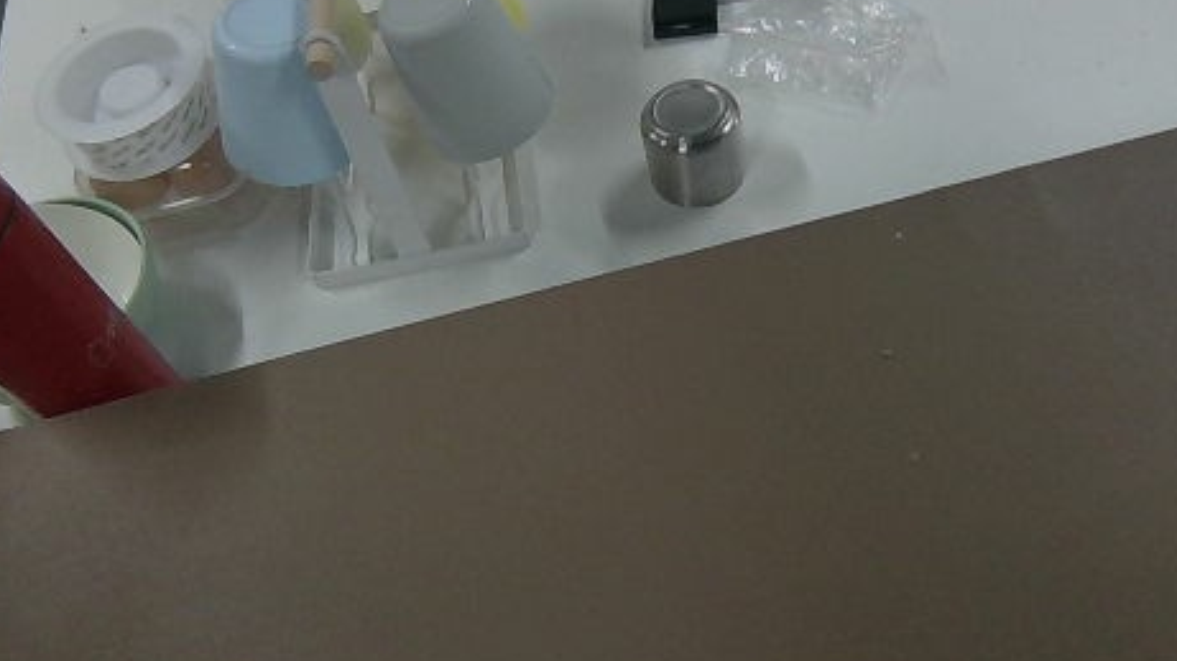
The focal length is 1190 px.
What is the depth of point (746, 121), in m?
0.74
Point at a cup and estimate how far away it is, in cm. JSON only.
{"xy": [478, 82], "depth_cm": 61.1}
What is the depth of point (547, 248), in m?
0.70
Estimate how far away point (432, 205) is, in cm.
71.3
